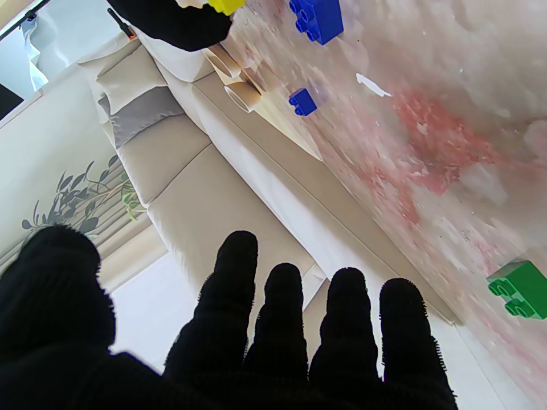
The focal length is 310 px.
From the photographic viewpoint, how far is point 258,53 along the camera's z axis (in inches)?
18.64

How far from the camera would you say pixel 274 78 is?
48.9cm

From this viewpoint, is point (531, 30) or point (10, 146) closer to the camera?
point (531, 30)

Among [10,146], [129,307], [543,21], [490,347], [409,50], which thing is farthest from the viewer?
[10,146]

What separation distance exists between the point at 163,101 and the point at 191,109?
0.342ft

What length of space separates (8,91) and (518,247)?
3.73m

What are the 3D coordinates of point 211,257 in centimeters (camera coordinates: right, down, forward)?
(-11.9, 10.0, 58.5)

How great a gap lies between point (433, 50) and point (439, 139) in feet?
0.21

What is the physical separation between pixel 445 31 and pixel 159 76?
82.6cm

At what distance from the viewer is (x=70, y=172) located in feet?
2.48

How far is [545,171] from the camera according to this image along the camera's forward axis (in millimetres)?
152

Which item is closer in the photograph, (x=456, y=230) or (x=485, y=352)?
(x=456, y=230)

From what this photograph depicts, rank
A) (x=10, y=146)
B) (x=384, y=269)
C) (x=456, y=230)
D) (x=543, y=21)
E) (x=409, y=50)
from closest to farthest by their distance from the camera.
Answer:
(x=543, y=21) < (x=409, y=50) < (x=456, y=230) < (x=384, y=269) < (x=10, y=146)

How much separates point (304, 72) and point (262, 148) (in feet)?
0.98

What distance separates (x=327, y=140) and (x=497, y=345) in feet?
1.10

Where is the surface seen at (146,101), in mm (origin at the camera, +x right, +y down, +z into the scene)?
(-332, -270, 799)

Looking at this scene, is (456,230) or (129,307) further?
(129,307)

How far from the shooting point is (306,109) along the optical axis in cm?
41.4

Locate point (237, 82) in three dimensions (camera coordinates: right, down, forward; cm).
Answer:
(-9.4, -31.4, 79.9)

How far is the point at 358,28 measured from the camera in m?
0.21

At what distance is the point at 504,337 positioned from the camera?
1.137 ft

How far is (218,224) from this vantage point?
0.61 meters

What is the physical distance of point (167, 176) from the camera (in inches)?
26.96
